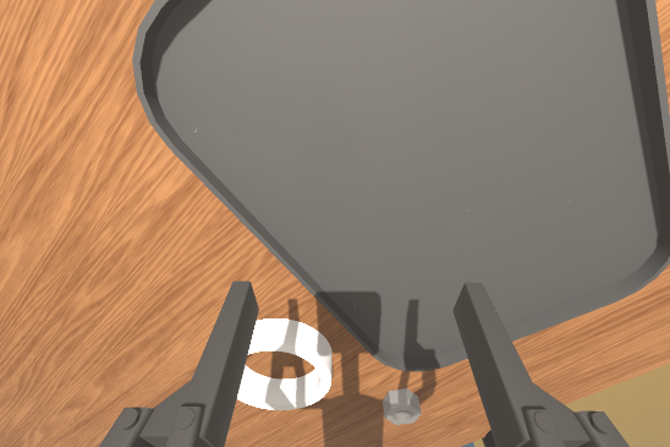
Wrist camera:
The lateral correction needed for the tray at (x=427, y=116) is to the right.
The Euclidean distance from the gripper fingertips to the nut at (x=401, y=402) is 23.1 cm.
The depth at the roll of tape at (x=287, y=388) is 28.4 cm.
Right now, the spot at (x=3, y=361) is 37.3 cm from the gripper tips.
Relative to the end effector, the roll of tape at (x=287, y=388) falls on the left.
Along the tool axis, the spot at (x=313, y=336) sits beyond the tool tip by 5.5 cm.
In the pointing direction, the distance still to close between the jaws and the tray at (x=427, y=116) is 9.2 cm.
